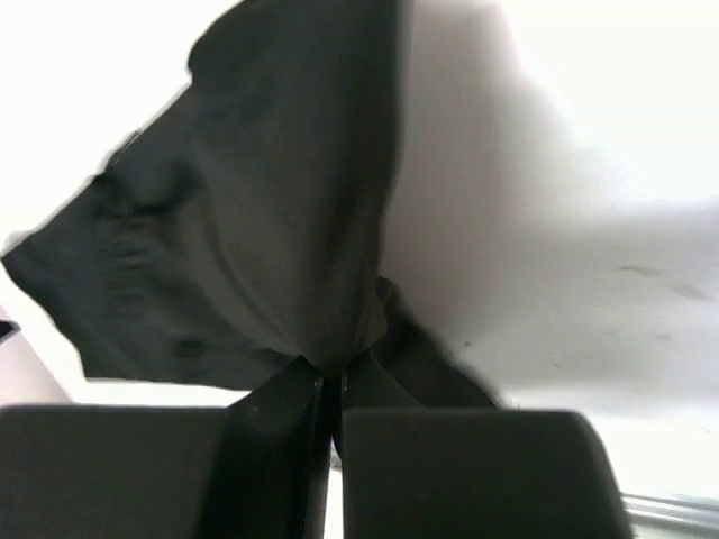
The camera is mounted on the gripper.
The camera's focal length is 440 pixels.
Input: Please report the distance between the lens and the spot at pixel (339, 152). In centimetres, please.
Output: approx. 15.9cm
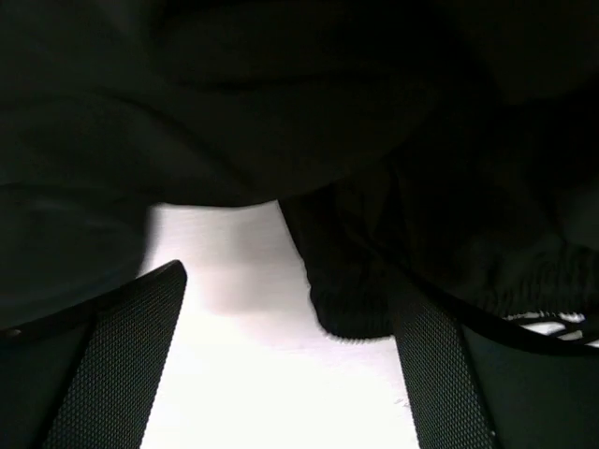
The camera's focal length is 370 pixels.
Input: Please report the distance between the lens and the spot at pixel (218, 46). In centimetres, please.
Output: approx. 13.1cm
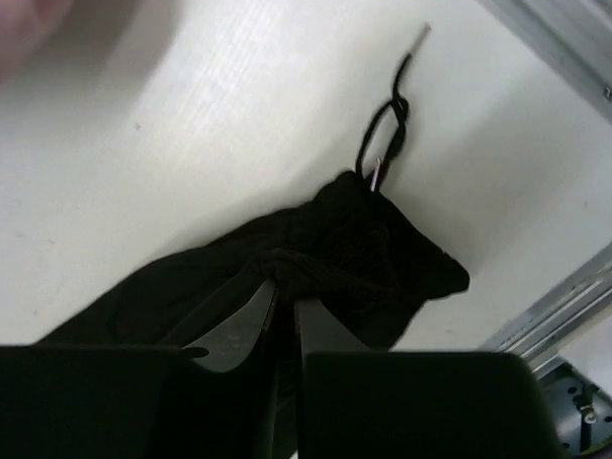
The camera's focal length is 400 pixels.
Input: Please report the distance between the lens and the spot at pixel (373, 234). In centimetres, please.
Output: approx. 24.1cm
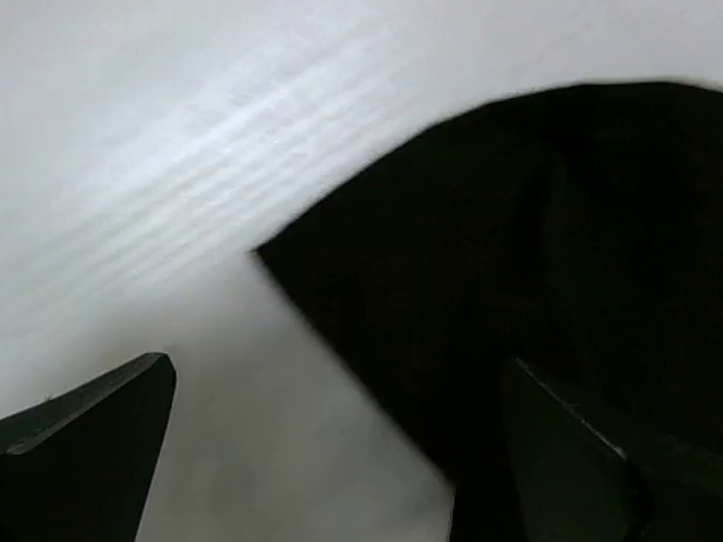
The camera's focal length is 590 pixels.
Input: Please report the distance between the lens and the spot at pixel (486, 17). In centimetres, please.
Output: approx. 16.7cm
